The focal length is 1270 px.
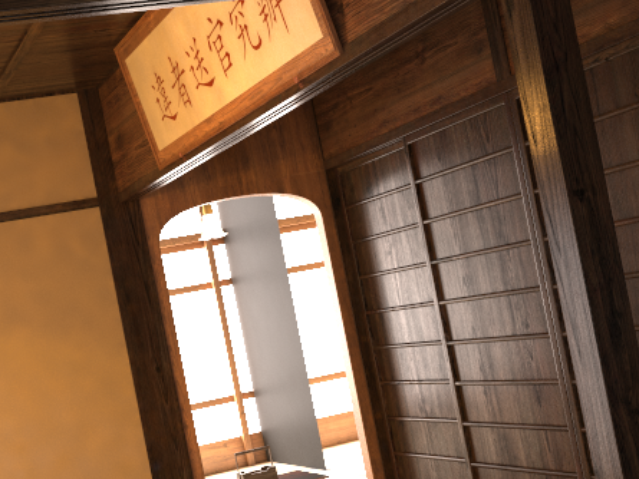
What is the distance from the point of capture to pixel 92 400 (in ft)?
20.6

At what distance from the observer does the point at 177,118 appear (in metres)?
5.22

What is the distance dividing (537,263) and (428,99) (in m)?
1.01

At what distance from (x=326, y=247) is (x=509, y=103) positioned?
1.94 meters

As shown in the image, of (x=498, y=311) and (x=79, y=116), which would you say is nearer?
(x=498, y=311)

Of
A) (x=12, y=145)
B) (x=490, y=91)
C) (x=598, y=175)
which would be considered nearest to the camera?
(x=598, y=175)

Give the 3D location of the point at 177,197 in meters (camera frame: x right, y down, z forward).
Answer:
(-0.74, -0.22, 6.58)

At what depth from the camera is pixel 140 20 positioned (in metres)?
5.19

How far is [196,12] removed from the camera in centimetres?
465

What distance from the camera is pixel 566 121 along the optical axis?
288 cm

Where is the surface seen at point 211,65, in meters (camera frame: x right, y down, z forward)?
(-0.40, -0.64, 4.69)

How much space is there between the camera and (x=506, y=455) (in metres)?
5.68

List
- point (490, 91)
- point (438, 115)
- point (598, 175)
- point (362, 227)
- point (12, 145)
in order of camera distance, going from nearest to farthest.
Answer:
point (598, 175) < point (490, 91) < point (438, 115) < point (12, 145) < point (362, 227)

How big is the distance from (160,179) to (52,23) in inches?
39.8

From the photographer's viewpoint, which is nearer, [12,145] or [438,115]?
[438,115]

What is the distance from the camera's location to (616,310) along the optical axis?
2871mm

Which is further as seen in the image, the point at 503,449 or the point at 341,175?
the point at 341,175

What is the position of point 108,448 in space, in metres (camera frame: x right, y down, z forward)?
(-1.06, 1.05, 6.30)

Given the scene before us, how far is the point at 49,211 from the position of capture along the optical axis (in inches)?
249

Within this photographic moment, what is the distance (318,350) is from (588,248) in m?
13.1

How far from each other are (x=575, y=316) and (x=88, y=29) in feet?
9.77

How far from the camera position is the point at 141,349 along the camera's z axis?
6408 millimetres

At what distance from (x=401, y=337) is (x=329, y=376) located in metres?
4.85
